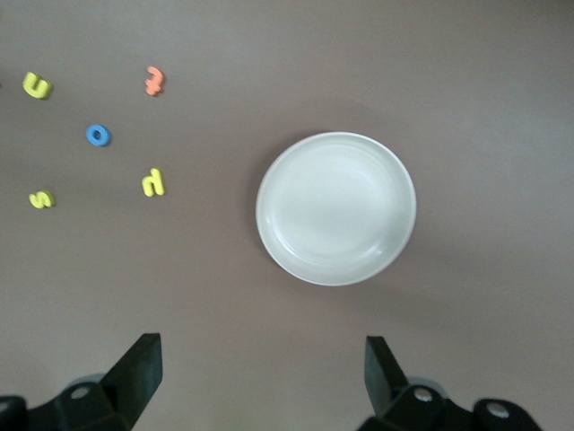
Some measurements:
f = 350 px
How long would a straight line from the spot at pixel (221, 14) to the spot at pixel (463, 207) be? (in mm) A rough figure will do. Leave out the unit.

382

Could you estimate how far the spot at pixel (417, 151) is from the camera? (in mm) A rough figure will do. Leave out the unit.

435

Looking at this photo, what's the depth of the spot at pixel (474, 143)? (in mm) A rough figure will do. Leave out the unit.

432

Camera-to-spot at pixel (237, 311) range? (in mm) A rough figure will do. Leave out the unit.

497

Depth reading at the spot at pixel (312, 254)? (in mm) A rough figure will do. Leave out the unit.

468

